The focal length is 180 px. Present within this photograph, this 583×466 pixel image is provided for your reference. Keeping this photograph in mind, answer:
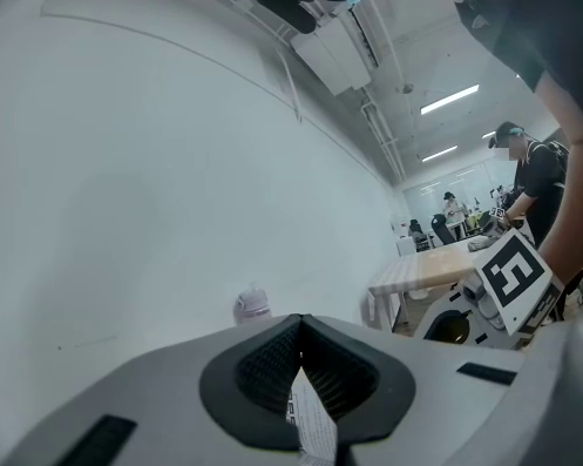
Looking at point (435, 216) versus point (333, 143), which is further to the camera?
point (435, 216)

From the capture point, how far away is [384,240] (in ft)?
7.367

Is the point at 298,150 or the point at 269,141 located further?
the point at 298,150

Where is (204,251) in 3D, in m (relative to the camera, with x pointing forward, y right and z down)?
(0.484, -0.250, 0.055)

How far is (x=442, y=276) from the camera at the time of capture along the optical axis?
82.2 centimetres

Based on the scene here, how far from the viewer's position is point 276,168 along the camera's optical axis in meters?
0.848

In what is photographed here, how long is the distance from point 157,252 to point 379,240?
85.50 inches

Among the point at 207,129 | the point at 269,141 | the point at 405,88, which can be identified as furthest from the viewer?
the point at 405,88

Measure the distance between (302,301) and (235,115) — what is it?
2.947 ft

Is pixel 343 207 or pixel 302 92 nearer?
pixel 343 207

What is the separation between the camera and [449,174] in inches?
176.93

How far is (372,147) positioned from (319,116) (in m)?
2.952

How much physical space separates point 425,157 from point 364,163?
3716mm

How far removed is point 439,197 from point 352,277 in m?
5.991

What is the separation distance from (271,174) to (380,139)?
3.043 meters

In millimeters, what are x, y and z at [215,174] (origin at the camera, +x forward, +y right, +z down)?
(577, -268, -204)

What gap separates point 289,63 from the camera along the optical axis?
1.531m

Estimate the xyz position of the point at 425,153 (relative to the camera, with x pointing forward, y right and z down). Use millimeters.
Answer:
(4460, 4222, -2525)

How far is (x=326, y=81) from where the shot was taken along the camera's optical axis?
1.626 meters

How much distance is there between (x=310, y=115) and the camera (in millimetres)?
1445

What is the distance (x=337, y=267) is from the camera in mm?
1032

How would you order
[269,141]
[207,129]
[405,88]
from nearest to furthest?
[207,129] < [269,141] < [405,88]

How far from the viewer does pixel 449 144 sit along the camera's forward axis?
4.032m
